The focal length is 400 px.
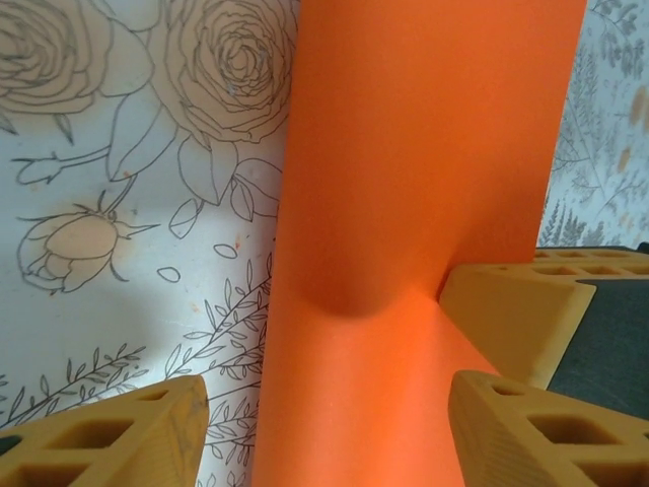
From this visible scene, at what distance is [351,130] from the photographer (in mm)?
96

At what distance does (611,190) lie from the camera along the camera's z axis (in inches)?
11.82

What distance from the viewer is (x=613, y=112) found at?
0.26m

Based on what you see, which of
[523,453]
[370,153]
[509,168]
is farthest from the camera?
[509,168]

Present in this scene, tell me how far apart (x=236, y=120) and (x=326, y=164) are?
0.03 meters

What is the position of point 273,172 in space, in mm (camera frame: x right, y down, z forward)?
(-13, -19, 110)

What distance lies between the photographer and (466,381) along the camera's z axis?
84 millimetres

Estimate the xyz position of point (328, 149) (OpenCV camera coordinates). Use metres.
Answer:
(0.002, -0.023, 0.098)

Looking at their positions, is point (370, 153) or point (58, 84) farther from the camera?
point (370, 153)

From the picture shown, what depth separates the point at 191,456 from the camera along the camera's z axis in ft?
0.28

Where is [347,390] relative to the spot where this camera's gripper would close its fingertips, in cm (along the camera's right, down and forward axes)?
(0.6, 0.8, 2.2)

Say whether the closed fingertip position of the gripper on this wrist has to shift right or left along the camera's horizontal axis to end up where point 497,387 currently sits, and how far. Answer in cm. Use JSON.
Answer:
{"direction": "right", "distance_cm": 3.5}

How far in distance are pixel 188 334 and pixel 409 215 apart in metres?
0.07

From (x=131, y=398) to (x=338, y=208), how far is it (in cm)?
6.2

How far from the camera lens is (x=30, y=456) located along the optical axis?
0.06 metres

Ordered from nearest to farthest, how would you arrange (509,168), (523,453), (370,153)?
(523,453)
(370,153)
(509,168)

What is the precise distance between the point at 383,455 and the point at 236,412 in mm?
51

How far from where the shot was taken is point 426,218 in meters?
0.11

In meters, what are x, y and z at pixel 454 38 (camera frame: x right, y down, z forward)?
(0.034, -0.052, 0.100)

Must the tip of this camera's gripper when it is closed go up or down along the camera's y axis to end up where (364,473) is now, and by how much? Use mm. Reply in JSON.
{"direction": "down", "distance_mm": 40}

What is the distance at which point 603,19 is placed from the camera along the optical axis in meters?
0.21

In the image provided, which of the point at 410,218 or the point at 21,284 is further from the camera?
the point at 410,218

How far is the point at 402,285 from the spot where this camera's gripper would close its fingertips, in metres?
0.04

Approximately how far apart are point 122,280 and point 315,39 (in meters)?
0.07

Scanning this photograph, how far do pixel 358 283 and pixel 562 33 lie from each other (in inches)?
3.63

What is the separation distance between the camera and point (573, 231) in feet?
0.89
